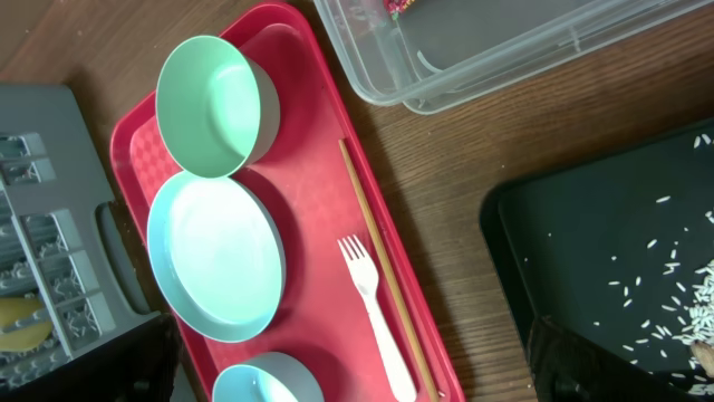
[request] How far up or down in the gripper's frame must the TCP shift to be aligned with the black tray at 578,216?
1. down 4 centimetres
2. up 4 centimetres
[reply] 1.
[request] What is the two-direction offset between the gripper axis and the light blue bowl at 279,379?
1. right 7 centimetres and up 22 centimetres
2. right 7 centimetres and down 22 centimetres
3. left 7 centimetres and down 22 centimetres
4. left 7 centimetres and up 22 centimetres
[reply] 3.
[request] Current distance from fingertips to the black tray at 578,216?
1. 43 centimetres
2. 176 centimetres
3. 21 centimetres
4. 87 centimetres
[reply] 3.
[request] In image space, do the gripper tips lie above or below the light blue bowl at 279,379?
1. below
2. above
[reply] 2.
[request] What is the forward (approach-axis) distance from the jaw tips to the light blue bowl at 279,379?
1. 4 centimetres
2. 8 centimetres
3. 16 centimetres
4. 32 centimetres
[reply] 3.
